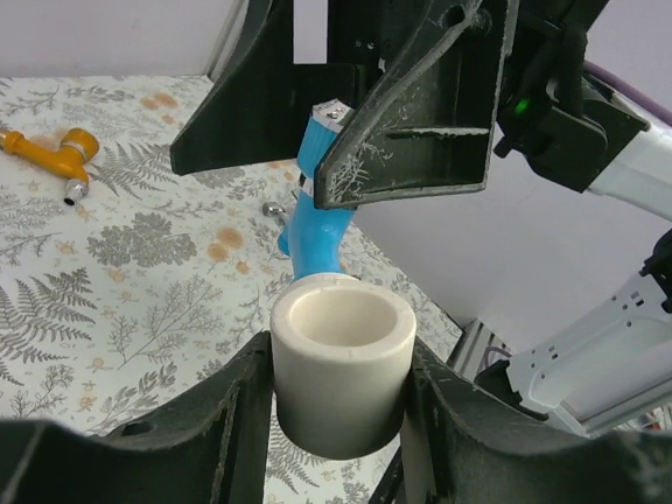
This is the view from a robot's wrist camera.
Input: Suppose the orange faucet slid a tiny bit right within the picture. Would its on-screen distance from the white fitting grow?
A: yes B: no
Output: B: no
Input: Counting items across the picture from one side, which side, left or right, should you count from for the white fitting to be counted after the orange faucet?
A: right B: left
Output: B: left
